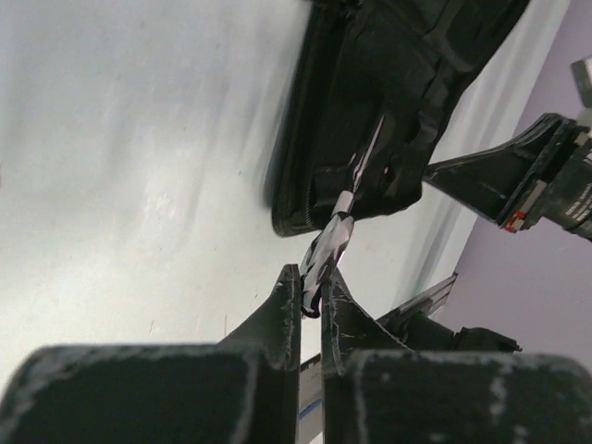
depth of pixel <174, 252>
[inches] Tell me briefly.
The distance between the lens and pixel <174, 252> is 6.1 inches.

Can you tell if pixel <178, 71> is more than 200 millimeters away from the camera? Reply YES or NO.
NO

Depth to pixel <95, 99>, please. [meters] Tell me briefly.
Pixel <95, 99> appears at a camera distance of 0.109 meters.

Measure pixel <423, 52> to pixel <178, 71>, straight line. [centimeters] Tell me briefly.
The distance of pixel <423, 52> from pixel <178, 71> is about 16.9 centimeters.

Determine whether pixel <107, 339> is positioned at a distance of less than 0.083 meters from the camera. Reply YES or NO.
NO

